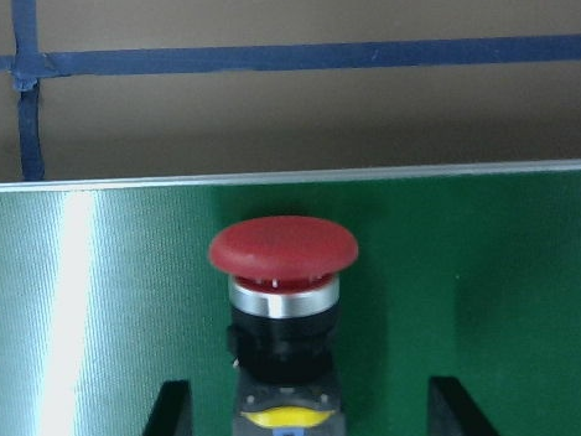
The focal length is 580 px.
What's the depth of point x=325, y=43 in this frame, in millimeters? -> 235 millimeters.
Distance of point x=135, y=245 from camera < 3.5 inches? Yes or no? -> No.
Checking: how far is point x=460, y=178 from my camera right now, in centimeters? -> 17.4 centimeters.
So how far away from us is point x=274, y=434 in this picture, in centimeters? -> 16.6 centimeters.
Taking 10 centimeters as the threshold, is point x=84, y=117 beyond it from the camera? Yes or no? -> Yes.
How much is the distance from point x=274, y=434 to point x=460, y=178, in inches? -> 3.6 inches.
